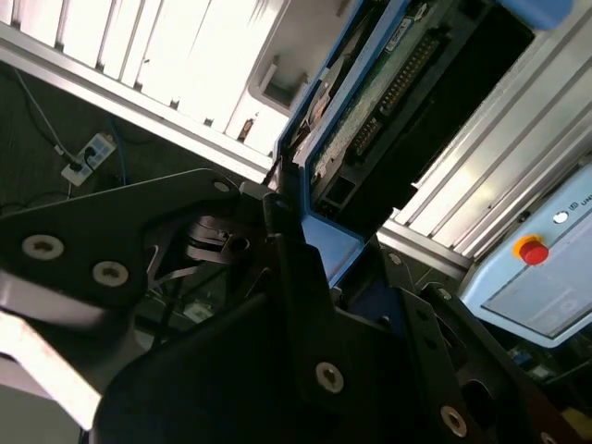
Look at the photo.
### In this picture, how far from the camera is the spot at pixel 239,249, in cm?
11 centimetres.

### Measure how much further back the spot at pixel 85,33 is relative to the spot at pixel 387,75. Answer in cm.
24 centimetres.

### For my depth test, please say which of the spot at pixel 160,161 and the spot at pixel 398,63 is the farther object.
The spot at pixel 160,161.

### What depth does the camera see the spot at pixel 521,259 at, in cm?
46 centimetres.

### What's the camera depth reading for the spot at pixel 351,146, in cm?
12 centimetres.

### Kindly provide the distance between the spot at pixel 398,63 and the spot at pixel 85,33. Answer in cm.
37 centimetres.

